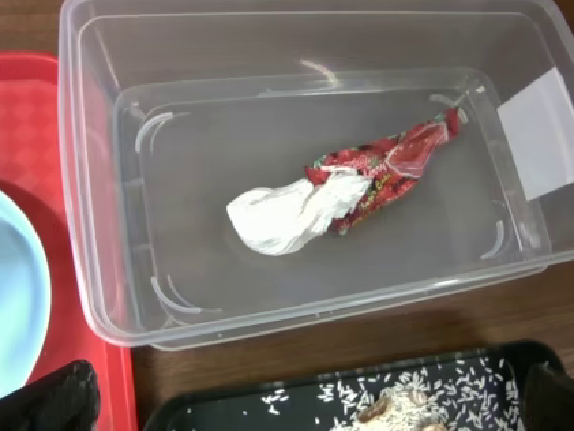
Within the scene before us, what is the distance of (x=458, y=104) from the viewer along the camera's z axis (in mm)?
379

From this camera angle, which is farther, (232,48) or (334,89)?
(334,89)

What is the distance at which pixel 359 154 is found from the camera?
324 millimetres

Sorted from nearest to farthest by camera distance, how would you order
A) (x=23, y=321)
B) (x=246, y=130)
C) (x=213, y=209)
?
(x=23, y=321) < (x=213, y=209) < (x=246, y=130)

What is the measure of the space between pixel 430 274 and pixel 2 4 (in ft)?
1.231

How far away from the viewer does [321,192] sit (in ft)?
0.913

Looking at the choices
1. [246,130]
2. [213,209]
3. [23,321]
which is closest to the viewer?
[23,321]

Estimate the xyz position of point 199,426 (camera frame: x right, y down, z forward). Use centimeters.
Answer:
(-5.3, 12.8, 26.9)

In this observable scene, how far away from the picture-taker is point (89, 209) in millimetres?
203

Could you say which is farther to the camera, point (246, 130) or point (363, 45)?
point (246, 130)

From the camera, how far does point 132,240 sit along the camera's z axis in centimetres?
29.3

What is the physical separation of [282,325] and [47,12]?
0.290 meters

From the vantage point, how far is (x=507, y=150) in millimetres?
349

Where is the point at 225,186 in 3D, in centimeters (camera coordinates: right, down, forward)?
(-4.3, -2.1, 32.0)

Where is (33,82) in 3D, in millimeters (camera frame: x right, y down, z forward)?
(-176, -93, 316)

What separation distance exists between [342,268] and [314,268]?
0.021m

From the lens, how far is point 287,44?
298 mm

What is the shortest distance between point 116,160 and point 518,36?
11.70 inches

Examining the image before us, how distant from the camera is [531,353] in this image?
0.301 metres

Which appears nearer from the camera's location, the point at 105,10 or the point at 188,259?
the point at 105,10

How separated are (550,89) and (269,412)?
292 mm

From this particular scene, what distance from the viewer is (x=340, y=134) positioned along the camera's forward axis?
35.0cm

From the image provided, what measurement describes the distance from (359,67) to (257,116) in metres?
0.089
